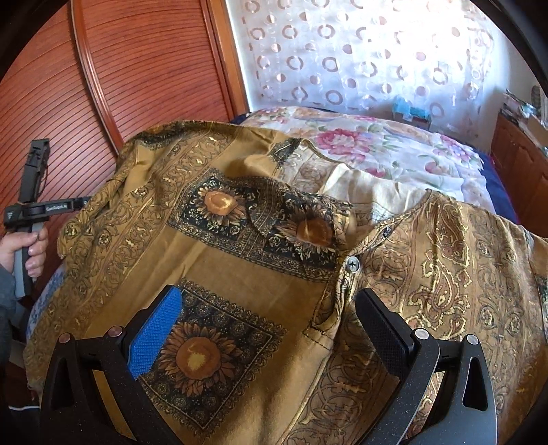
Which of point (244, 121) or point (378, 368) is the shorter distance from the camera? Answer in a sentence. Of point (244, 121) and point (378, 368), the one in front from the camera's view is point (378, 368).
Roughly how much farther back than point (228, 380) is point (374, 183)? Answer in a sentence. Point (374, 183) is farther from the camera than point (228, 380) by 8.3 cm.
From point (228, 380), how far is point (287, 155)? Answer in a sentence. As the crow flies, point (228, 380) to point (287, 155) is 23.6 cm.
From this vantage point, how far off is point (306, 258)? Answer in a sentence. The distance between the lens and point (306, 258) is 14.8 cm.
